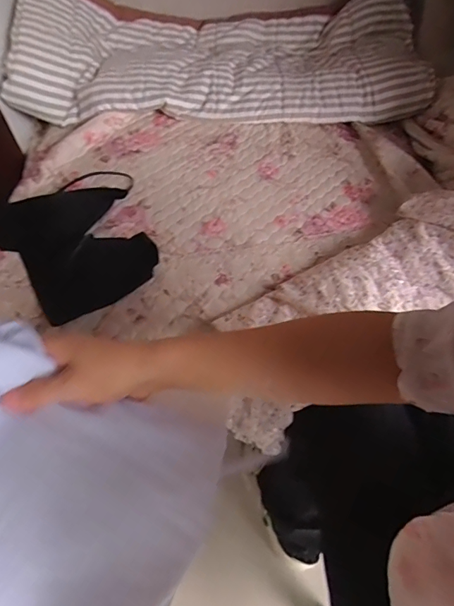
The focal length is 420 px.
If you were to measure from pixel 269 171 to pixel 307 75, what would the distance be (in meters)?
0.25

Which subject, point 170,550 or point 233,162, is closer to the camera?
point 170,550

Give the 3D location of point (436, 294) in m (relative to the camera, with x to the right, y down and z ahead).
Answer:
(0.276, -0.012, 0.542)

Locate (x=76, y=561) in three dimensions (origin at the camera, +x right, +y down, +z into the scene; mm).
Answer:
(-99, 169, 285)

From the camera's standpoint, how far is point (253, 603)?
29.94 inches

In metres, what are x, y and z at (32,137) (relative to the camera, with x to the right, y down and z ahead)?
(-0.402, -0.344, 0.861)

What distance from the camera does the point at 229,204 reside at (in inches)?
27.07

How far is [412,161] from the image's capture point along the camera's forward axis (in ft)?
2.35

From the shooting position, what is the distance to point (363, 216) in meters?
0.67

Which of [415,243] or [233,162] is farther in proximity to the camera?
[233,162]

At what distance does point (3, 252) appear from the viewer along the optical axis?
2.119ft

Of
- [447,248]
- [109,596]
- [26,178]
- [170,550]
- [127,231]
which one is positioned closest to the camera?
[109,596]

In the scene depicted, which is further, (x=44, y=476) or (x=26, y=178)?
(x=26, y=178)

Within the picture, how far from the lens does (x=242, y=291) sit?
604mm

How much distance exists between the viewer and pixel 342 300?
1.794 feet

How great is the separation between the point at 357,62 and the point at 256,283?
1.770 feet

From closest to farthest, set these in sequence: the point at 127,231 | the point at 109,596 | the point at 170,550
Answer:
the point at 109,596 → the point at 170,550 → the point at 127,231

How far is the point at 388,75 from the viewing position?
0.79 m

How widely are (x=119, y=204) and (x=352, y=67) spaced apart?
1.771ft

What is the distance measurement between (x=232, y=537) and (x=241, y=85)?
869 mm

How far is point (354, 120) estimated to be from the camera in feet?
2.64

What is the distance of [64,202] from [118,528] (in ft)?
1.75

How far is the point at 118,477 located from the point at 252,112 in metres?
0.71
